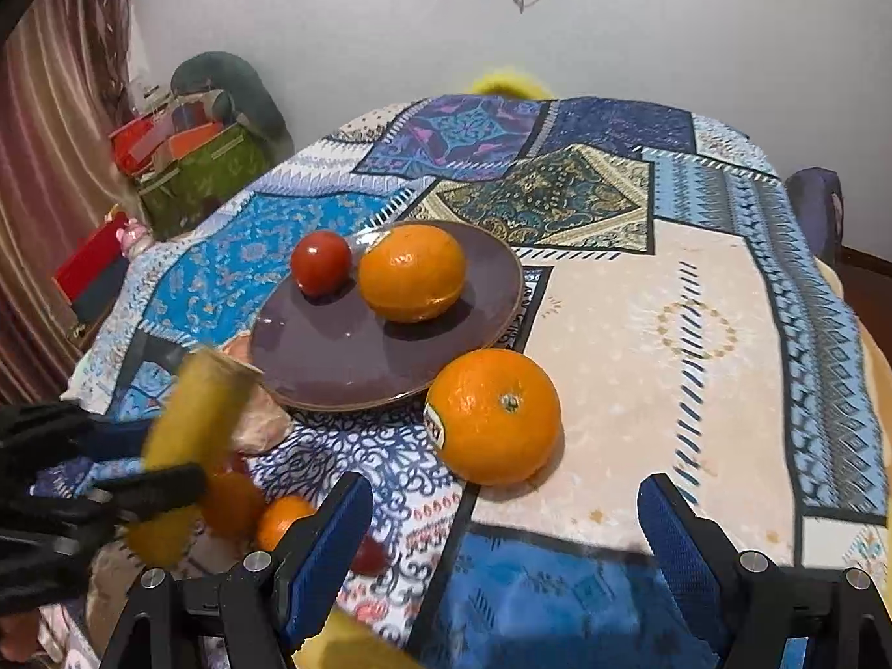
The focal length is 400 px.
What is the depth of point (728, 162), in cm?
37.5
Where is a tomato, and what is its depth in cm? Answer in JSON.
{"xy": [321, 259], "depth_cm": 26.1}
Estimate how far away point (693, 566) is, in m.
0.075
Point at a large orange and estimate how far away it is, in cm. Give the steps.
Location: (490, 409)
Endpoints: (424, 417), (560, 417)
Apparent size = 560 - 424 = 136 px
Actual size ≈ 5.9 cm
Depth = focal length · actual size / apparent size = 400 · 5.9 / 136 = 17.4 cm
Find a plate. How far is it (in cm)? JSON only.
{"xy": [328, 353], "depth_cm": 24.6}
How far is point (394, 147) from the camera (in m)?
0.450
